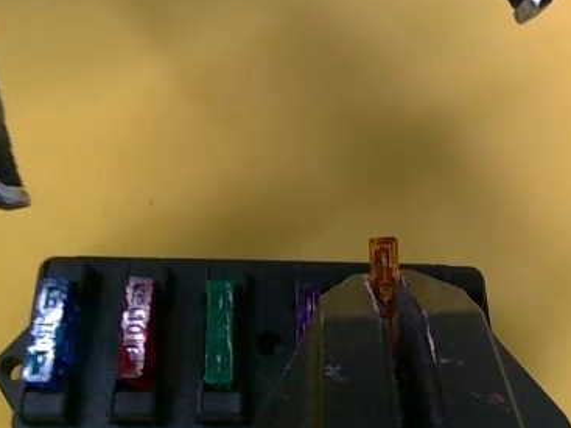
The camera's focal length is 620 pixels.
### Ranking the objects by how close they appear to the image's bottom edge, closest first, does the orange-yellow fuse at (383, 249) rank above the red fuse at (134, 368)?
no

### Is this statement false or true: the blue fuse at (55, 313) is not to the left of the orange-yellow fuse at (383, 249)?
false

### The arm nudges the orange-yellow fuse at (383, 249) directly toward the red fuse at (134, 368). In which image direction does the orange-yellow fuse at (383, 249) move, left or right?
left

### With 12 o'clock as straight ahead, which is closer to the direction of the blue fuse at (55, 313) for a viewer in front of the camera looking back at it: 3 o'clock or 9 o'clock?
3 o'clock

